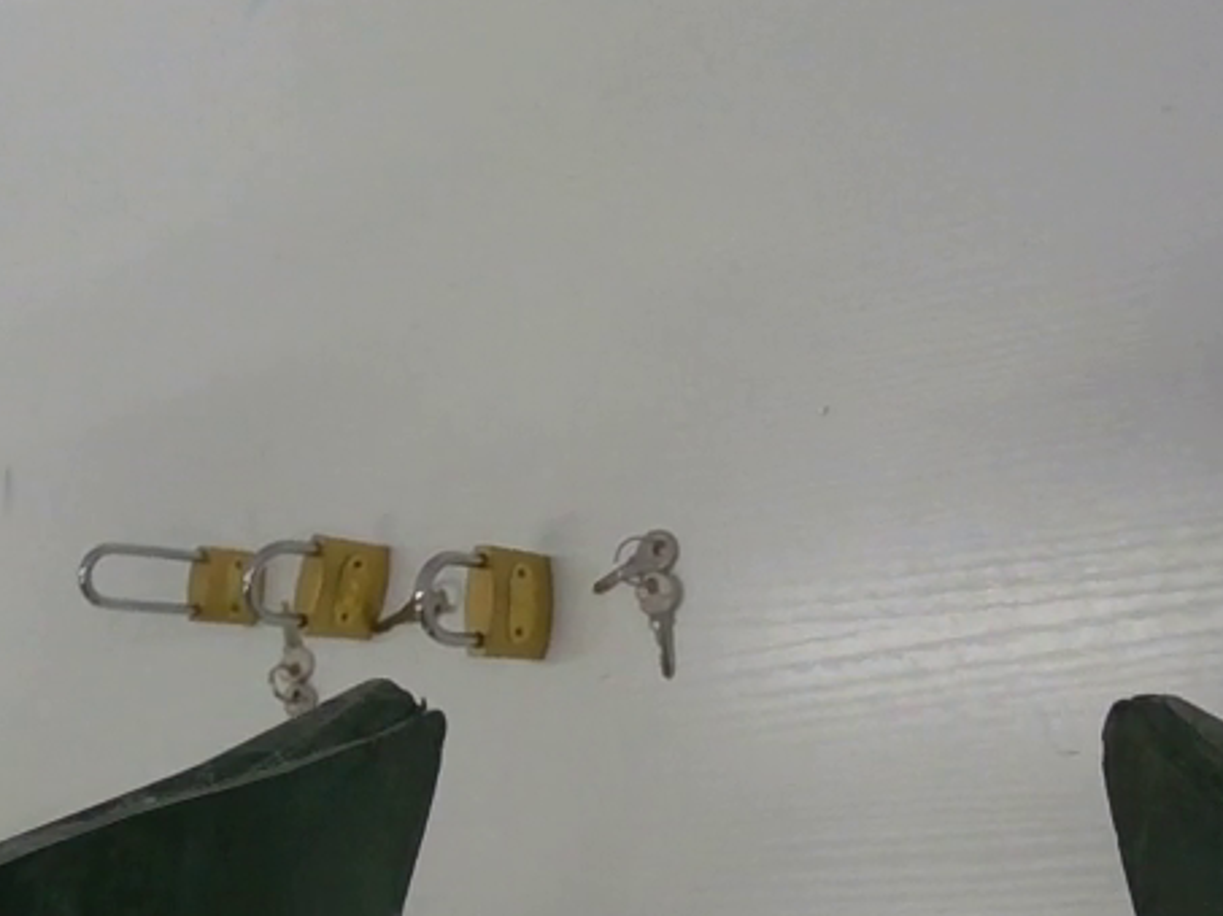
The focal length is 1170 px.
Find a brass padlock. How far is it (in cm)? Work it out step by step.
Location: (511, 574)
Endpoints: (484, 547), (484, 655)
Apparent size = 655 - 547 = 108 px
Actual size ≈ 3.6 cm
Depth = focal length * actual size / apparent size = 1170 * 3.6 / 108 = 39.0 cm
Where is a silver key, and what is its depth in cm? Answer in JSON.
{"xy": [654, 587], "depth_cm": 38.6}
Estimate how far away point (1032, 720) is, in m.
0.327
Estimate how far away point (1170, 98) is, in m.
0.327
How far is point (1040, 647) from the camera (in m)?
0.328
